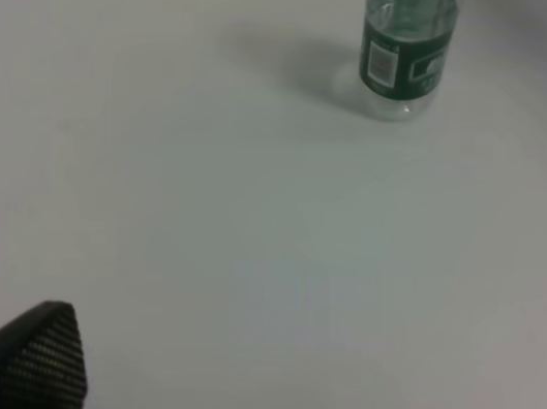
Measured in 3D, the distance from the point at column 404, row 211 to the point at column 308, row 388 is 12.9 cm.
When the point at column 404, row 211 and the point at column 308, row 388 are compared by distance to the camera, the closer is the point at column 308, row 388.
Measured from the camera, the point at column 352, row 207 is 39.4 cm away.
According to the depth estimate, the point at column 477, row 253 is 37.3 cm from the camera.
